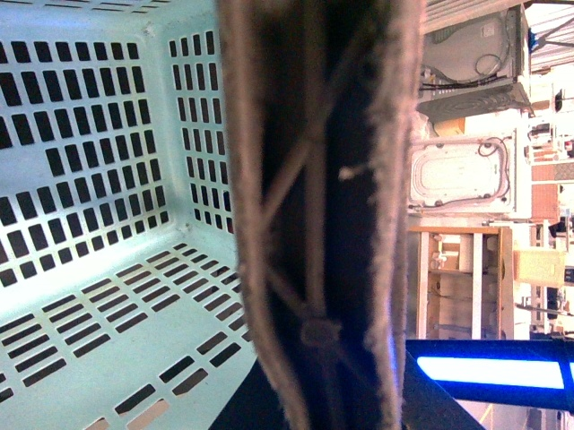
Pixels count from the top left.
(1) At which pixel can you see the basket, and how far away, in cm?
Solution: (91, 296), 30 centimetres
